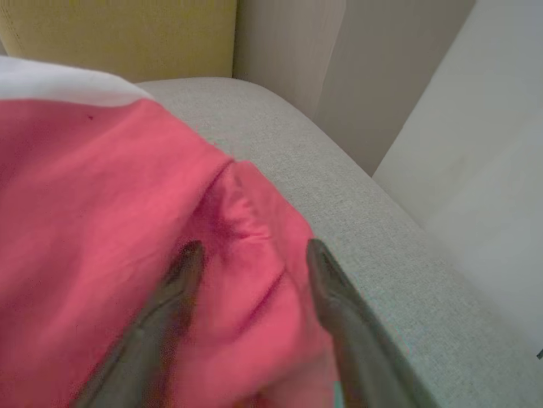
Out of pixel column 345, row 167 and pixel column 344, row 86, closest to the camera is pixel column 345, row 167.
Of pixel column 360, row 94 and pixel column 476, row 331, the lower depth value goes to pixel column 476, row 331.
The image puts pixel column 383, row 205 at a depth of 24 cm.
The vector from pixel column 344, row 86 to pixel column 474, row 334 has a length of 30 cm.
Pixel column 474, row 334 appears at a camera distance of 18 cm.
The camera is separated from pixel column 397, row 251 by 21 cm.
